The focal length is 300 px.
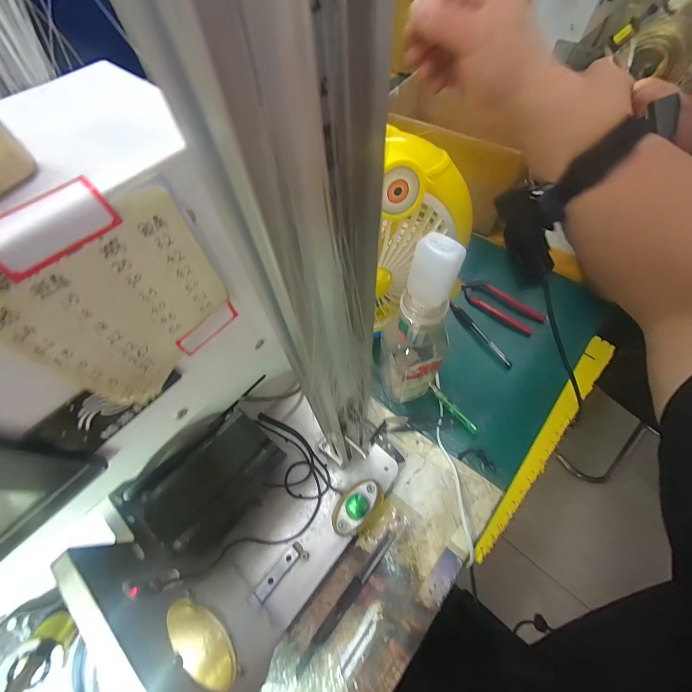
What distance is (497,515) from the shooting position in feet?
1.099

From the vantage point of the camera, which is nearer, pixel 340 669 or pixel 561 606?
pixel 340 669

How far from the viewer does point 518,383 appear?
0.444m

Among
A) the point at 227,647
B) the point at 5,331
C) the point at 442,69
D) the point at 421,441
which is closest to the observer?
the point at 5,331

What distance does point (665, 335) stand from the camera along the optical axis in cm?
26.3

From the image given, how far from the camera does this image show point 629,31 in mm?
514

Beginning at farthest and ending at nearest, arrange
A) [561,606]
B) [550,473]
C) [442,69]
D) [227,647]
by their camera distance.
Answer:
[550,473]
[561,606]
[442,69]
[227,647]

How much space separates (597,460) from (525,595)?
44.8 centimetres

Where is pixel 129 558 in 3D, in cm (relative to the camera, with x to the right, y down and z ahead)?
(-14.6, 14.4, 20.6)

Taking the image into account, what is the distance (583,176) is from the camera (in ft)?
0.821

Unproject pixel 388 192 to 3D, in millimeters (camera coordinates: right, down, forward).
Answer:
(35, -125, 248)

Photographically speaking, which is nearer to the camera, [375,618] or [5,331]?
[5,331]

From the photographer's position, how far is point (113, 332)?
13.2 cm

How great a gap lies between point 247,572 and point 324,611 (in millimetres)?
88

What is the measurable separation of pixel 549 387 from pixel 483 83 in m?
0.367

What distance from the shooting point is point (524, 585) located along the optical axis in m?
0.858

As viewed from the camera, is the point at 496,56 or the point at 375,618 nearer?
the point at 496,56

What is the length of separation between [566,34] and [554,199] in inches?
18.45

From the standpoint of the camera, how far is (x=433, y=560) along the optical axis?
1.056 feet

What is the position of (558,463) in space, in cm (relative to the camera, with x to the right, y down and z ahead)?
(71.8, 39.6, 102.8)

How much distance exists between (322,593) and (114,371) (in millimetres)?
319

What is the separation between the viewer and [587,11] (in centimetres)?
46.9

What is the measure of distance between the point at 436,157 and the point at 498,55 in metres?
0.078
